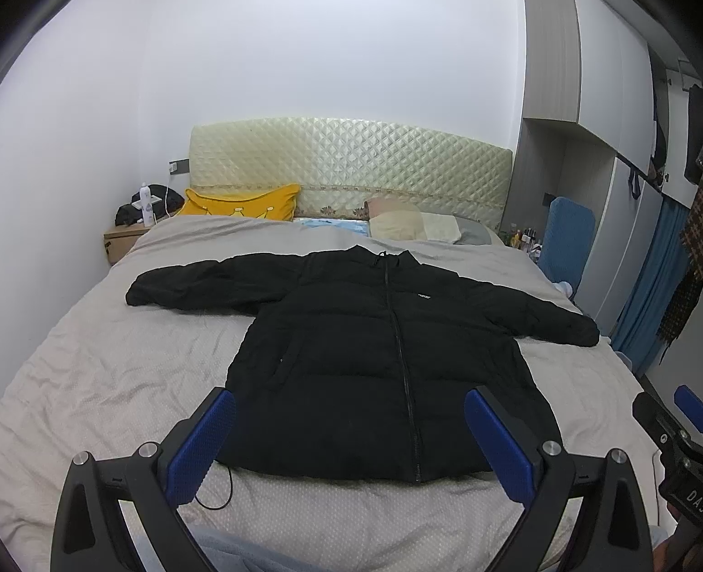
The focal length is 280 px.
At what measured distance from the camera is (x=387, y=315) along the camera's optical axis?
1.892ft

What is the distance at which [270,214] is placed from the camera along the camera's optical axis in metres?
1.157

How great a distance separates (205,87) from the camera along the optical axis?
1.096m

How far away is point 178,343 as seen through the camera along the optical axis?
1.684 feet

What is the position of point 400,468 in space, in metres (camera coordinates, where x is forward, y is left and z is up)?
(0.293, -0.062, -0.227)

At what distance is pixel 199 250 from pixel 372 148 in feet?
3.043

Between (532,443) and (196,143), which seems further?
(196,143)

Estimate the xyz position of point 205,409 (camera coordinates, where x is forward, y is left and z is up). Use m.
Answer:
(0.086, 0.054, -0.045)

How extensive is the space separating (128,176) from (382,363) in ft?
5.763

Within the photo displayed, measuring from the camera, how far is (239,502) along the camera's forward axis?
25.7 centimetres

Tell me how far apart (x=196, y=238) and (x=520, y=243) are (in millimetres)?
1665

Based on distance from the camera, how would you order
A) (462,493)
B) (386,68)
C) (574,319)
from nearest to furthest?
(462,493) → (574,319) → (386,68)

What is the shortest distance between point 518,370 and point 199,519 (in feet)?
1.946

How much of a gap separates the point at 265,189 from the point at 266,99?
50.0 centimetres

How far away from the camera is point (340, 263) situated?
77.4cm

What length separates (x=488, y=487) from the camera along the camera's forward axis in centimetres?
28.8

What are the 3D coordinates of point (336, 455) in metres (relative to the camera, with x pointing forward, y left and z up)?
(0.293, 0.018, -0.202)

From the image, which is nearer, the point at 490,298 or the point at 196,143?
the point at 490,298

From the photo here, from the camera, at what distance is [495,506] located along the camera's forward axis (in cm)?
25.9

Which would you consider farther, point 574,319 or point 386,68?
point 386,68

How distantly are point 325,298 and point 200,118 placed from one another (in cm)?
136.6

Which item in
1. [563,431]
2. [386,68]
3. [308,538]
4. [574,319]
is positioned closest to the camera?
[308,538]

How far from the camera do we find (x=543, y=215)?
1432mm
